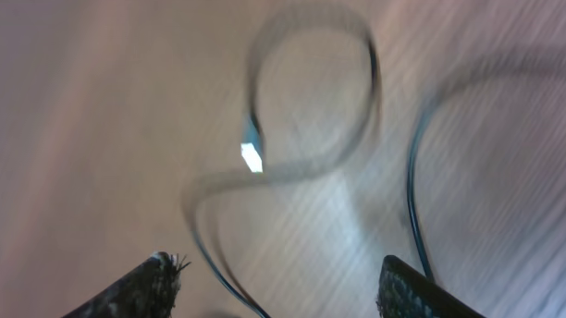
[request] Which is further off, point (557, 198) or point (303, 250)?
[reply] Point (303, 250).
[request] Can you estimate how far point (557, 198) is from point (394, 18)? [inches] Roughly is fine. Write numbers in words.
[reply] Seven inches.
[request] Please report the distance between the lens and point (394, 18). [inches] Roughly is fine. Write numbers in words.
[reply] Nine inches.
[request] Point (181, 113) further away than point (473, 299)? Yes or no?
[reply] Yes.
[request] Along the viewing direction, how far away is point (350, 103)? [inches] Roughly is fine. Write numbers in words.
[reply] Ten inches.
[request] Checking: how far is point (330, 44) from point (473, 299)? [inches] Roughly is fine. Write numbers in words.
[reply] Nine inches.
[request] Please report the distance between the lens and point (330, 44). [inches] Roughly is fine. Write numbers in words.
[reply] Ten inches.
